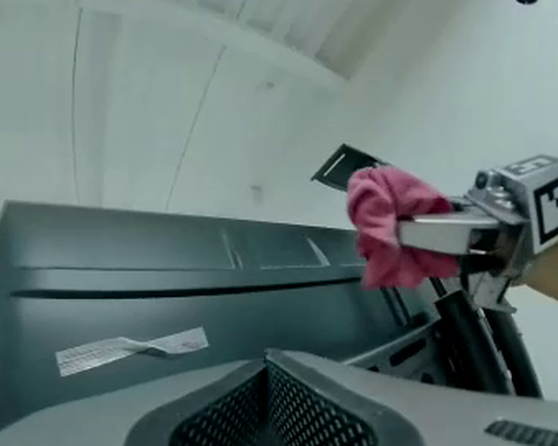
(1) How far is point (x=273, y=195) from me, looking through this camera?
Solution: Approximately 191.8 cm.
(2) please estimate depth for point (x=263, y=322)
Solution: Around 25.0 cm.
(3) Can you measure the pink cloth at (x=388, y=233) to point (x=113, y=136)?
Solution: I get 164.9 cm.
